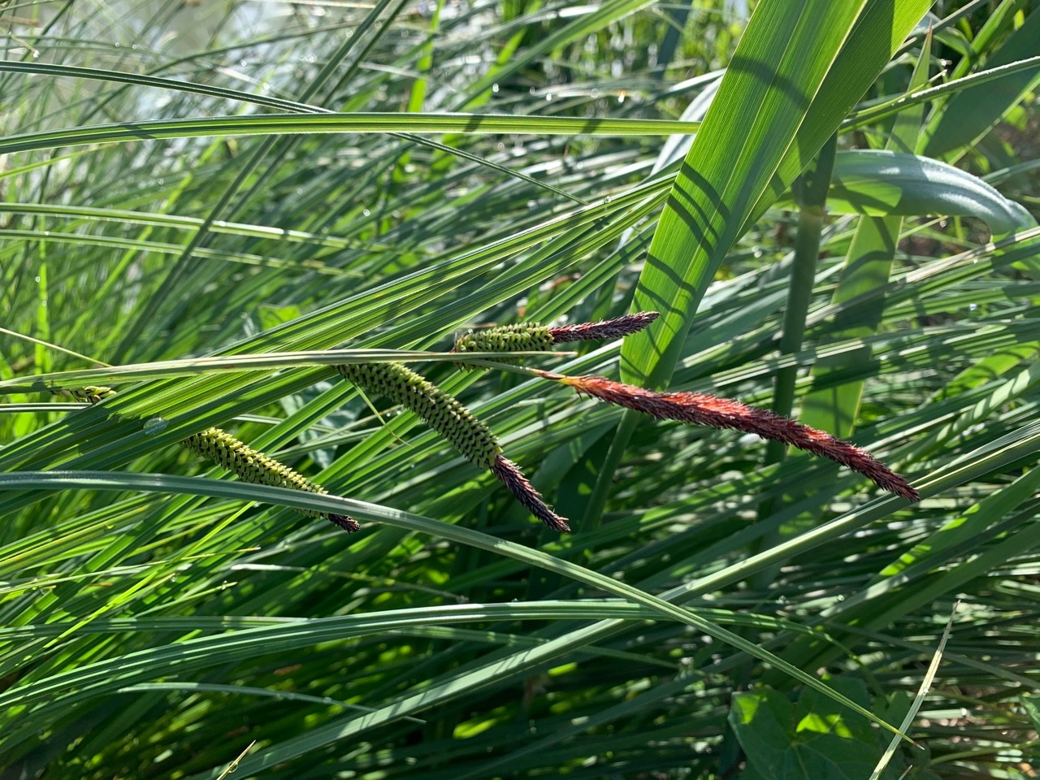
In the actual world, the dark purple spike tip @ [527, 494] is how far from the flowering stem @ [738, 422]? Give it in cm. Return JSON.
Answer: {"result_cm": 3.2}
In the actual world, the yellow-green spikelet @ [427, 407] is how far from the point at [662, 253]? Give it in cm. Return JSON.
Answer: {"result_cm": 5.1}
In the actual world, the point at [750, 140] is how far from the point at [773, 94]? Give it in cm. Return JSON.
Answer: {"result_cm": 0.8}
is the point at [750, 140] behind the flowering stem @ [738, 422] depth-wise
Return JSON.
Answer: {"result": true}
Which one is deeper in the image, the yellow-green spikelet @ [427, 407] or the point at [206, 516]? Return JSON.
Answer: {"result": "point at [206, 516]"}
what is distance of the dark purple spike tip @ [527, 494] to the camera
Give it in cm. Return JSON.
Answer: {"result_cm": 17.4}
